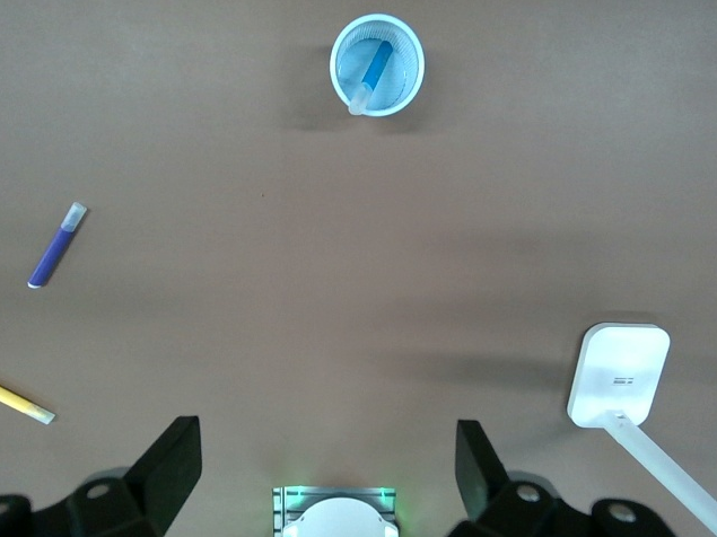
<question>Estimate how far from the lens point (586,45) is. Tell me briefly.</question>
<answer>50.4cm from the camera.</answer>
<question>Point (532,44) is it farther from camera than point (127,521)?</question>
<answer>yes</answer>
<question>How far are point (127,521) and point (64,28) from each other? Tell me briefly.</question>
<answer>Approximately 57.4cm.</answer>
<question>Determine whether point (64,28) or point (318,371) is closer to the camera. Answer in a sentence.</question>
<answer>Point (64,28) is nearer the lens.</answer>
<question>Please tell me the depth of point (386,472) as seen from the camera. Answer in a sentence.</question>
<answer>The depth is 68.8cm.</answer>
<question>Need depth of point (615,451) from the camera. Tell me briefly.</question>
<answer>Estimated at 69.0cm.</answer>
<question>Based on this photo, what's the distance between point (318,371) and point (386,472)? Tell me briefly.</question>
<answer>21.1cm or so.</answer>
